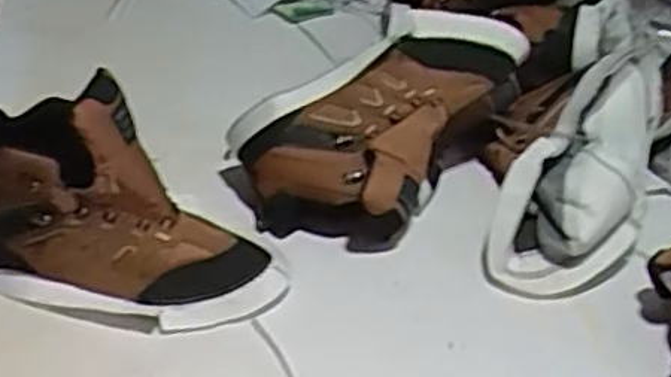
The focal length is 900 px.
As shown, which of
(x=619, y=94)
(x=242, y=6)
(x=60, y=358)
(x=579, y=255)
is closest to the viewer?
(x=60, y=358)

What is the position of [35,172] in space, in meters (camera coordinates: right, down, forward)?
(-0.235, -0.013, 0.695)

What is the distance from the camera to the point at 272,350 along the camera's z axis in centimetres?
74.9

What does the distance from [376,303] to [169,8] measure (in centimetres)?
60.4

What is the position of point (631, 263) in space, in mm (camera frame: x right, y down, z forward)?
(282, 71, 864)

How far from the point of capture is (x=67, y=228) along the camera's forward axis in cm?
73.4

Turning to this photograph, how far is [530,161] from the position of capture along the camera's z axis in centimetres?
84.0

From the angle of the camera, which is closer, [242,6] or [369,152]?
[369,152]

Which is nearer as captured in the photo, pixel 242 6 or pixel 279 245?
pixel 279 245

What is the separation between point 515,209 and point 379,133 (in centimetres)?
14.2

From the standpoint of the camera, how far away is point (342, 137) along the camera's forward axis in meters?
0.84

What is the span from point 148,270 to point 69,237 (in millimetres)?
72

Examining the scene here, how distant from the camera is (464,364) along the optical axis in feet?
2.49

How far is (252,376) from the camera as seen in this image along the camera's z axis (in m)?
0.72

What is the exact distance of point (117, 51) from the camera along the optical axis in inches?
50.00

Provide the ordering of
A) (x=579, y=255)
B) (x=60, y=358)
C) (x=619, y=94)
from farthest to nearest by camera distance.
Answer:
(x=619, y=94) > (x=579, y=255) > (x=60, y=358)

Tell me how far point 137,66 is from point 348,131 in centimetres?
54.8

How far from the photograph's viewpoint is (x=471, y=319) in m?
0.80

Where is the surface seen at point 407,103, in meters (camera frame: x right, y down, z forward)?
(0.068, -0.080, 0.844)

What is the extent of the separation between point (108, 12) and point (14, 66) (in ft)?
0.57

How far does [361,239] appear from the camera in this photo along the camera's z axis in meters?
0.86

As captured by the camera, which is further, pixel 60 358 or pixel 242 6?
pixel 242 6

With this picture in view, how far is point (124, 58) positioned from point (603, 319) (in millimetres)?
775
